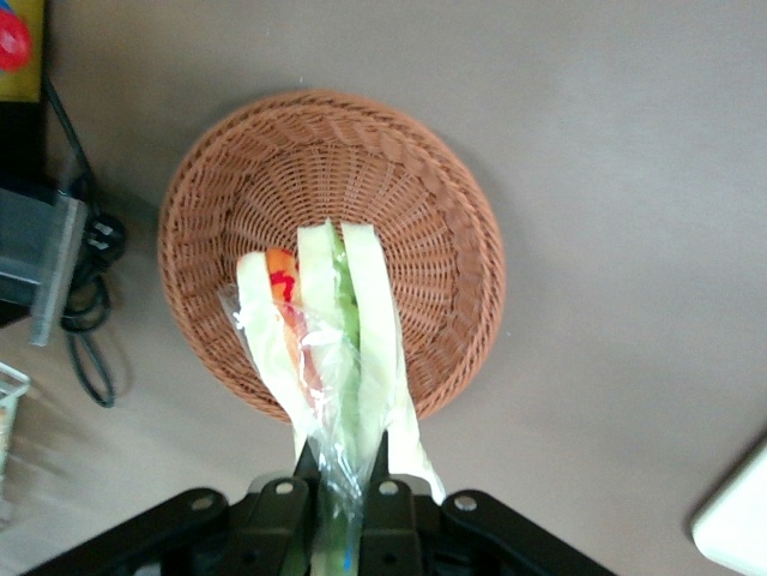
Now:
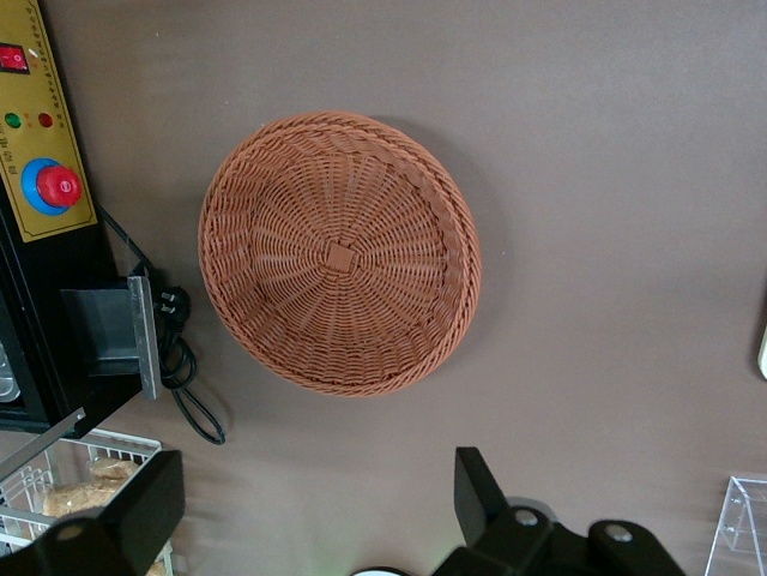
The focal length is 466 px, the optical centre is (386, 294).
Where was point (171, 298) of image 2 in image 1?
[107, 231]
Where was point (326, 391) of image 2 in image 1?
[258, 408]
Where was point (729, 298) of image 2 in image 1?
[697, 459]
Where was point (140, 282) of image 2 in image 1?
[75, 208]
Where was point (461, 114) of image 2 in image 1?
[533, 176]
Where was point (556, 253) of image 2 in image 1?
[560, 356]
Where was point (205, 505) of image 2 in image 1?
[59, 460]
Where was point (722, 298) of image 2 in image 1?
[691, 456]
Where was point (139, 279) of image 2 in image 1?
[75, 203]
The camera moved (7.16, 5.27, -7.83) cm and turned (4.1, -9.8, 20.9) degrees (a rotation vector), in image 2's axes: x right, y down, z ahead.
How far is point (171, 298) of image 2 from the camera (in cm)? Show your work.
Same point in image 1: (107, 231)
Lens distortion: small
With the camera's turn undone = (107, 231) rotated by (-4.1, 9.8, -20.9) degrees = (207, 349)
Shift in y = 349 - 298 = 51 px
Pixels from centre = 349 - 294 = 55 px
Depth = (focal length * move down - pixels from centre * move ahead) / shift = (466 * 5.27 - 55 * (-7.83)) / 51 = (2455.82 - (-430.65)) / 51 = 2886.47 / 51 = 56.6 cm
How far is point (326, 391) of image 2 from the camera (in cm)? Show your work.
Same point in image 1: (258, 408)
Lens distortion: small
With the camera's turn undone = (258, 408) rotated by (-4.1, 9.8, -20.9) degrees = (391, 464)
Shift in y = 464 - 391 = 73 px
Pixels from centre = 464 - 294 = 170 px
Depth = (focal length * move down - pixels from centre * move ahead) / shift = (466 * 5.27 - 170 * (-7.83)) / 73 = (2455.82 - (-1331.1)) / 73 = 3786.92 / 73 = 51.9 cm
